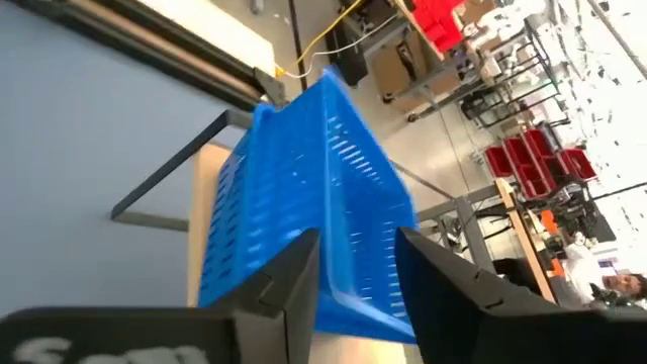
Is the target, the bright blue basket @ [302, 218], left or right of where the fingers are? The answer is left.
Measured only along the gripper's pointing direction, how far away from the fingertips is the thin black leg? About 12 centimetres along the axis.
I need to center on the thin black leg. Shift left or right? Looks like left.
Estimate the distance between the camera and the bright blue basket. 14 centimetres.
